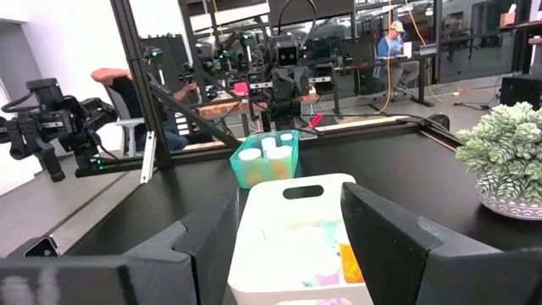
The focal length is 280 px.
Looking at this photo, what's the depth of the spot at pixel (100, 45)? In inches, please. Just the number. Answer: 136.8
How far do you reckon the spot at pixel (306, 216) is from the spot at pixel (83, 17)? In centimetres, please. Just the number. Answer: 419.0
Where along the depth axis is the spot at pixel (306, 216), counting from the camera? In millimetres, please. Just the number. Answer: 390
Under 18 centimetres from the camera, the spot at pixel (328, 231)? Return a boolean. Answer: False
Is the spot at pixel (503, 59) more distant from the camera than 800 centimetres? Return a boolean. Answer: False
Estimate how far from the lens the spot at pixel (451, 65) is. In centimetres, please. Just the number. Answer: 441.4
